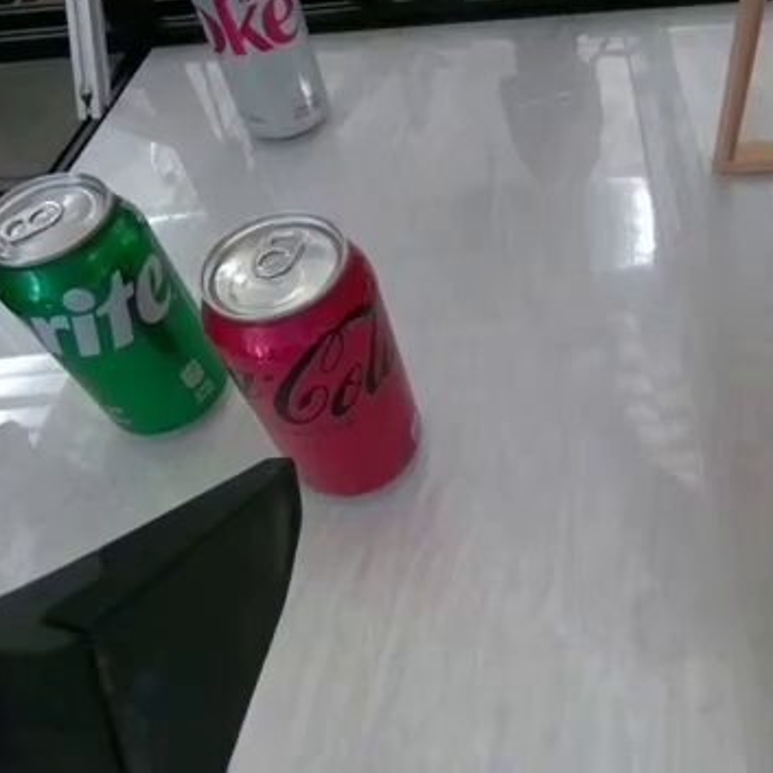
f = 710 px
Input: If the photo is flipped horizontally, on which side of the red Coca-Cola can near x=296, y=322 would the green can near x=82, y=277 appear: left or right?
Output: right
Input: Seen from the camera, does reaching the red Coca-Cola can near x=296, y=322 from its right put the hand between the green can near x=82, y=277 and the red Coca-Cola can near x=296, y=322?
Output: no
